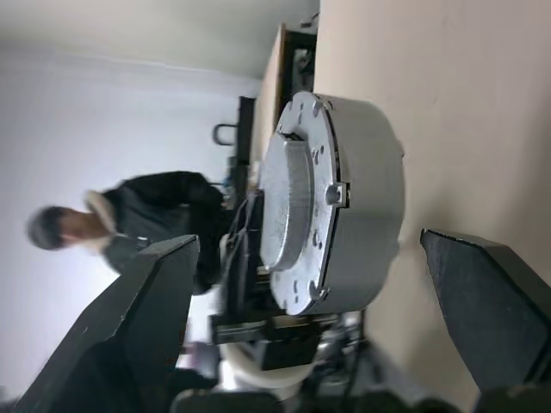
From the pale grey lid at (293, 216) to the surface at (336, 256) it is 20 millimeters.
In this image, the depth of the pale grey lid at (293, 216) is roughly 112 millimeters.
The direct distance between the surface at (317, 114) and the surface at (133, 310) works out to 79 millimeters.
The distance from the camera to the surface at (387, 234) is 102 millimeters.
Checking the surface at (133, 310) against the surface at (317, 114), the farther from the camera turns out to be the surface at (317, 114).
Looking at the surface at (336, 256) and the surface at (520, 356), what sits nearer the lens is the surface at (520, 356).
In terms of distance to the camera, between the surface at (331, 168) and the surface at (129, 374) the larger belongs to the surface at (331, 168).
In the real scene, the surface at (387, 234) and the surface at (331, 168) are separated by 27 millimeters, point to point.
